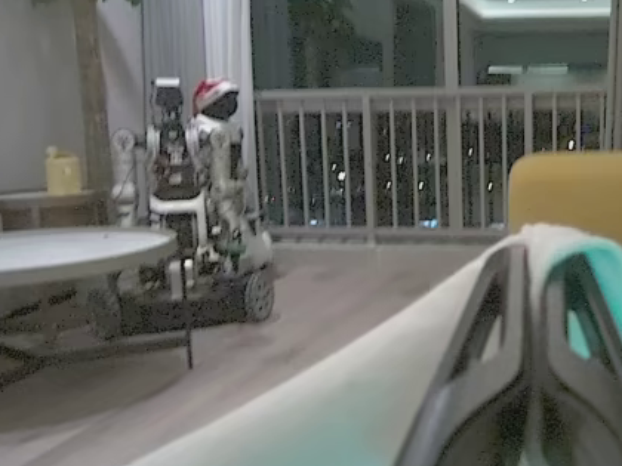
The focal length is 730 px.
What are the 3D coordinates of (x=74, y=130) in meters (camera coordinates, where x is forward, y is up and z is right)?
(3.691, 0.472, -1.022)

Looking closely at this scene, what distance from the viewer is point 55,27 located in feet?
11.704

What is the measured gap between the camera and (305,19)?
13.413ft

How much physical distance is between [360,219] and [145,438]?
2076 millimetres

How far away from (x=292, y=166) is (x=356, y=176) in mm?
367

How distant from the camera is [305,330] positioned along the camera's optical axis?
300.3cm

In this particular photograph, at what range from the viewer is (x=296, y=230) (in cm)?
419.5

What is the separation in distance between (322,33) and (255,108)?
1.784ft

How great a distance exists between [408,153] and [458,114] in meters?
0.345

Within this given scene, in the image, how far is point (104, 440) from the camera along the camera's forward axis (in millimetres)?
2224

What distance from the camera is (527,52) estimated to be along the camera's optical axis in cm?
360.0

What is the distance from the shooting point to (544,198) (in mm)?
2574

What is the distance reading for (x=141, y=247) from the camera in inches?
94.13

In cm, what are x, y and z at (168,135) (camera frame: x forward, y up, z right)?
(298.6, 37.1, -51.0)

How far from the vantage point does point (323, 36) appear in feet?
13.323

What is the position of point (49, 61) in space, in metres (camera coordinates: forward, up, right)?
(3.548, 0.756, -1.098)
